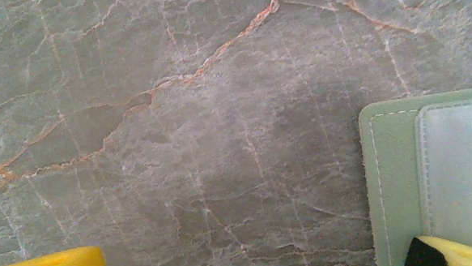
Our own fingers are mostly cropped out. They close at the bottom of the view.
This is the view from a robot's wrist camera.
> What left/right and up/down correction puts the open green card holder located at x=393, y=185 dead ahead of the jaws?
Shift it 0.041m right and 0.017m up.
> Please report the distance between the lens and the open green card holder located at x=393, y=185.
Depth: 0.096m.
